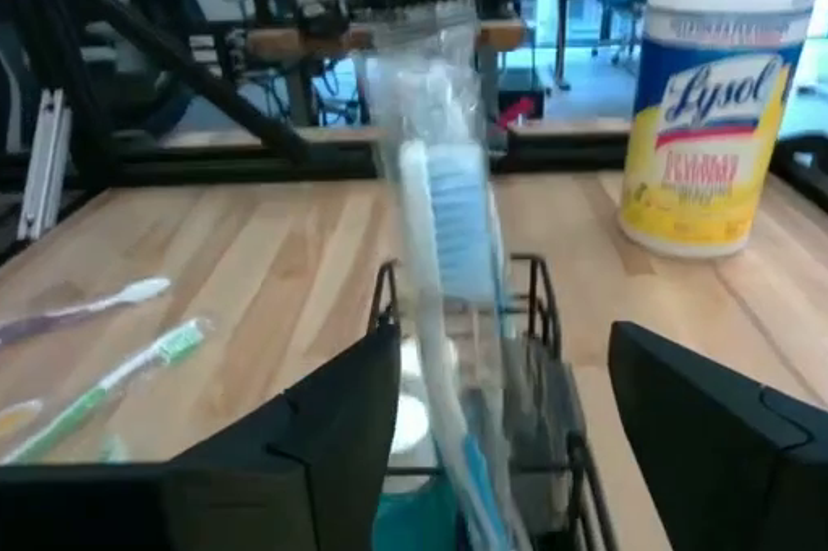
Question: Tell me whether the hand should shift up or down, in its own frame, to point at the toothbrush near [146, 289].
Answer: down

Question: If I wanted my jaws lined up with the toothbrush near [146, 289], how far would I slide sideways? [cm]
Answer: left by 25.0

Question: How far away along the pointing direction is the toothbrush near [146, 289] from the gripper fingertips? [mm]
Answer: 265

